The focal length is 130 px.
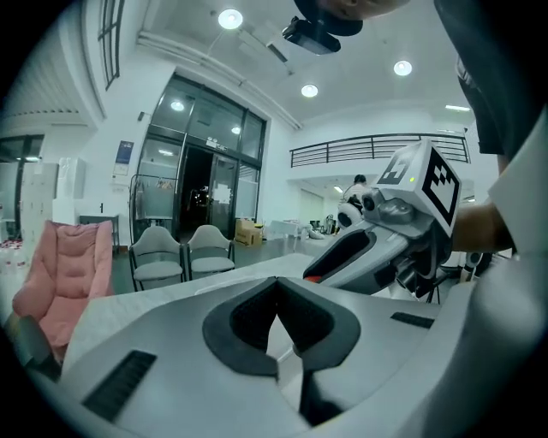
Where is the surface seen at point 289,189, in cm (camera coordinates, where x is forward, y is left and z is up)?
(584.1, -71.6, 124.6)

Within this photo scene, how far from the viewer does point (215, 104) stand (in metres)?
3.114

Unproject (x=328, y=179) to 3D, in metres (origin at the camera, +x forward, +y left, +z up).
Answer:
(4.778, -2.139, 1.476)

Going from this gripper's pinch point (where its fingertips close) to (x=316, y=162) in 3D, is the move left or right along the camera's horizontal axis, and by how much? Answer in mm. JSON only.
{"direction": "right", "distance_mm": 1659}

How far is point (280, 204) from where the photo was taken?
546.3 cm

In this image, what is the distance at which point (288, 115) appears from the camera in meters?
4.499

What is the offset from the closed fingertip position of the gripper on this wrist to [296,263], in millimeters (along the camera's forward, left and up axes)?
(739, -146, -269)

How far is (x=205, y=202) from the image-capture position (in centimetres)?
348.1

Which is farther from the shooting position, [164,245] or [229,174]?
[229,174]

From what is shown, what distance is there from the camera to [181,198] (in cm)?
293.1

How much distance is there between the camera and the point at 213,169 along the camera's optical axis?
351.4 cm

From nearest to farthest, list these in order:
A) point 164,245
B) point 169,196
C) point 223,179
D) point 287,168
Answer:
point 164,245
point 169,196
point 223,179
point 287,168

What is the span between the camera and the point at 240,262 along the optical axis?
2646mm

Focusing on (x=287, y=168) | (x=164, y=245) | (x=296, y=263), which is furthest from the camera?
(x=287, y=168)

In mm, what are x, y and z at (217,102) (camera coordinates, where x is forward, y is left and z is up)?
(3155, 1824, 3707)

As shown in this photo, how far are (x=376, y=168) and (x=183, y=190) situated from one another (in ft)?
18.708

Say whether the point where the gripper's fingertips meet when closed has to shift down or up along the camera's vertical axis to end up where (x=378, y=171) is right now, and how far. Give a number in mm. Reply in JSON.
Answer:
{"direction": "up", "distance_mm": 1464}

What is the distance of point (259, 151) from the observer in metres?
4.785

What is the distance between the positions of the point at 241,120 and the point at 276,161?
205.2 centimetres

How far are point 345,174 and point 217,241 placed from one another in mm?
4370

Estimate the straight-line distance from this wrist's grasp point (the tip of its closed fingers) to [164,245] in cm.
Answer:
160.3

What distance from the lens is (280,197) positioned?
5.413 metres

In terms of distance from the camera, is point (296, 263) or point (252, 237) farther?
point (252, 237)

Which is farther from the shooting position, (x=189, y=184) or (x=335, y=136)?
(x=335, y=136)

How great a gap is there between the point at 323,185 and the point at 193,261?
250.02 inches

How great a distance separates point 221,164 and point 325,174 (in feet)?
11.919

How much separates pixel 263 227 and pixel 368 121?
223.18 inches
